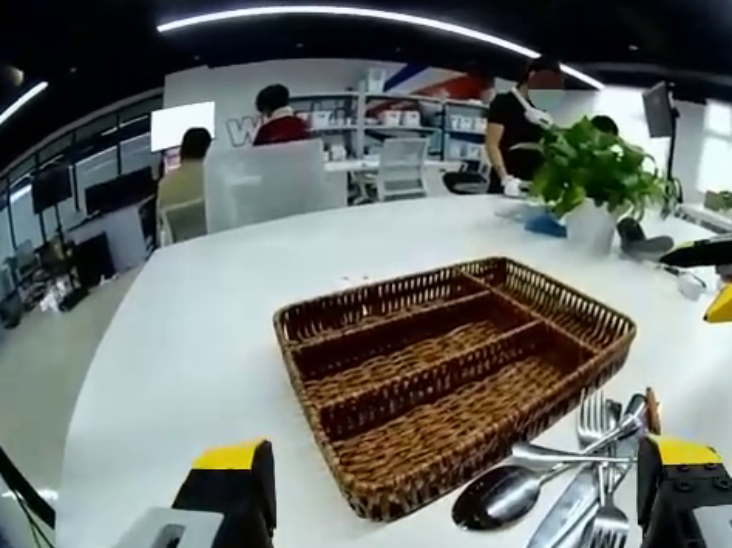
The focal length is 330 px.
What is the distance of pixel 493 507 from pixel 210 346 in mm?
377

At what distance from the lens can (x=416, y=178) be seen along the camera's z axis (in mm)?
2815

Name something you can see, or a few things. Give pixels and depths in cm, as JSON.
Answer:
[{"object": "spoon", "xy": [494, 494], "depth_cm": 17.4}, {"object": "wicker tray", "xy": [453, 374], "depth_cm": 27.9}, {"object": "knife", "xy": [561, 513], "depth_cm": 15.2}, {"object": "potted plant", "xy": [592, 173], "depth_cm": 56.3}]

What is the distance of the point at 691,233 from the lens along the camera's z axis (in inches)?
35.02

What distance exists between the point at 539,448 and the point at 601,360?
0.109 m

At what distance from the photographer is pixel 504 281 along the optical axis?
481 mm

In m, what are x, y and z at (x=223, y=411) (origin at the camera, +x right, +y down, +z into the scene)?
(-0.152, 0.130, 0.288)

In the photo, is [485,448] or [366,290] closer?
[485,448]

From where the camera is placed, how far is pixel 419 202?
3.788 feet

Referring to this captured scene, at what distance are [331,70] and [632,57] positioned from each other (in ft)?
14.351

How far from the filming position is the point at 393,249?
68.4 centimetres

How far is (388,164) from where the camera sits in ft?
8.743

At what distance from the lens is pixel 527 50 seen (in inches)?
137.44

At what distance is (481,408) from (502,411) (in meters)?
0.020

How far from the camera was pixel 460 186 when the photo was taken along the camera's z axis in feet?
6.018

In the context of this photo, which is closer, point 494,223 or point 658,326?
point 658,326

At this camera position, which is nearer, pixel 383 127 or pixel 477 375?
pixel 477 375

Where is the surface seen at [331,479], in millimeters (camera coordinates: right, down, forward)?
(-35, 155, 216)
